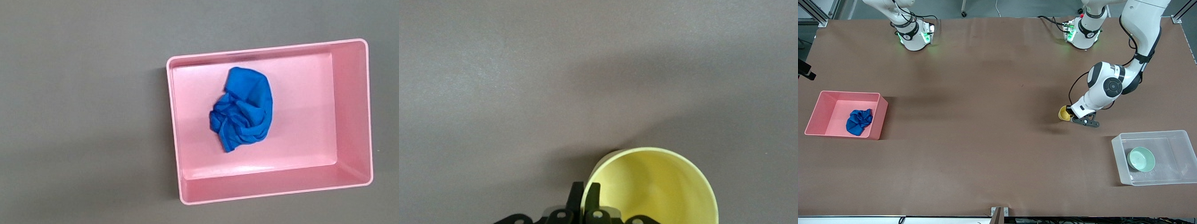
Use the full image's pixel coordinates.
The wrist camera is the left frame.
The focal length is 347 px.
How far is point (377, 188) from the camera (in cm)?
66.4
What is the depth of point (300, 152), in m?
0.652
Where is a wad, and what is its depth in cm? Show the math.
Location: (244, 108)
Opposite edges: (226, 150), (262, 74)
Size in the image = √((262 − 226)² + (150 − 74)²) = 84 px
Real size ≈ 15.1 cm
Distance from the camera = focal length × real size / size in the image = 347 × 15.1 / 84 = 62.4 cm
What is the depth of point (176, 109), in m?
0.638
